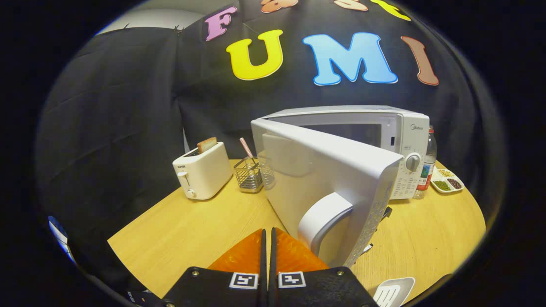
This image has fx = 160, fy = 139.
**Give me the depth of the square black-and-white marker at (x=243, y=281). In cm, please.**
Approximately 5.3 centimetres

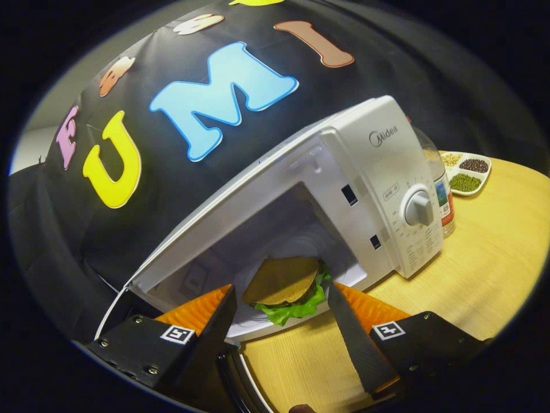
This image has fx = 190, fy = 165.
**Give me the depth of the white microwave at (x=369, y=172). In cm, please.**
Approximately 12.5 centimetres

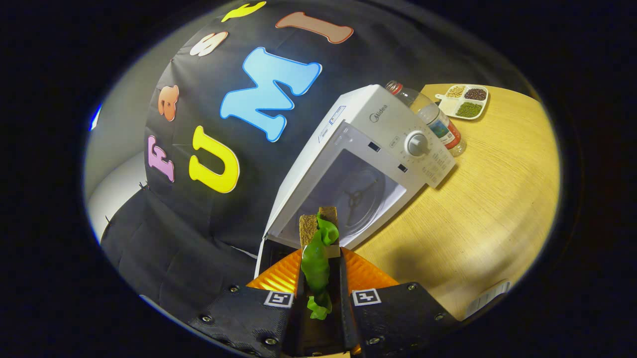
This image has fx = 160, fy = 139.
**Give me the depth of the white microwave at (x=378, y=134). In cm, please.**
Approximately 20.8 centimetres

